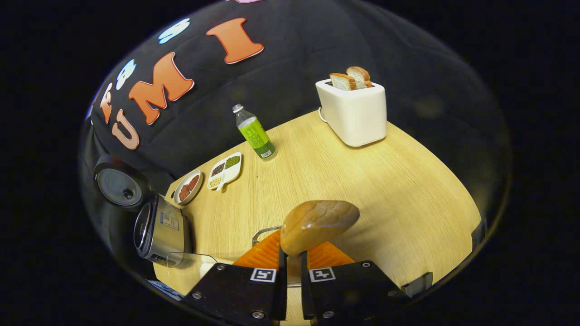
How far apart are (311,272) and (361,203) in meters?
0.205

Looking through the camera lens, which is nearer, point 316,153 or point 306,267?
point 306,267

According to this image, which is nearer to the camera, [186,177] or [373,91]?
[373,91]

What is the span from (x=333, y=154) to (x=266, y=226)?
251 millimetres

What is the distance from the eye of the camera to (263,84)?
494 mm

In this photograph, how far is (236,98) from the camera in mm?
513

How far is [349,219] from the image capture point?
0.074m

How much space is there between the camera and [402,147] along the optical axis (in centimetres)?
27.3

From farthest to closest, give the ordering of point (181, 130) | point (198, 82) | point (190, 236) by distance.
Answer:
point (181, 130), point (198, 82), point (190, 236)

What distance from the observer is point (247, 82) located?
473 mm

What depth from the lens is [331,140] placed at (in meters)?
0.399

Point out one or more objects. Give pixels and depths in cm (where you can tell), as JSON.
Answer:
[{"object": "white toaster", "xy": [355, 111], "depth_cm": 24.8}, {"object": "small plate", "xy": [188, 187], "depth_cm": 52.1}, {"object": "wooden spoon", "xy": [317, 222], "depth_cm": 7.4}, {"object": "green bottle", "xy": [254, 133], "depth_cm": 37.3}, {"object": "cooker", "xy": [161, 231]}]

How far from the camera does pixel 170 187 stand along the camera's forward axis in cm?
67.3

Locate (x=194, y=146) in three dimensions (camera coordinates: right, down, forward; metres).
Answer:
(-0.496, -0.119, 0.621)

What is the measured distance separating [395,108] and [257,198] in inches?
29.01

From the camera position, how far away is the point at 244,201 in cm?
35.4

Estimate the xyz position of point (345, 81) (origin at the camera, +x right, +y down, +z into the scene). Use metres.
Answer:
(0.115, -0.202, 0.240)

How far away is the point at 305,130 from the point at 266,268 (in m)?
0.483
